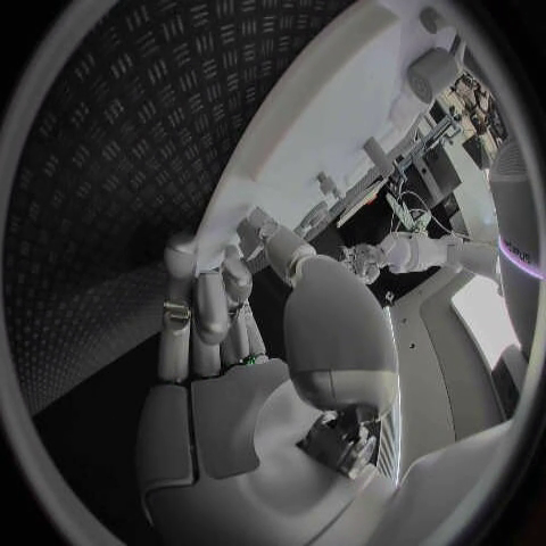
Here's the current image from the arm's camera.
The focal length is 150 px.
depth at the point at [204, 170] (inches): 2.8
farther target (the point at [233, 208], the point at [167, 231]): point at [233, 208]
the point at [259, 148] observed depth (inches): 2.7
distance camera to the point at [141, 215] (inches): 2.4
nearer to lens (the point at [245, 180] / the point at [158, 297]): point at [245, 180]
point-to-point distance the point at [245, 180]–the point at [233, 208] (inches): 0.9
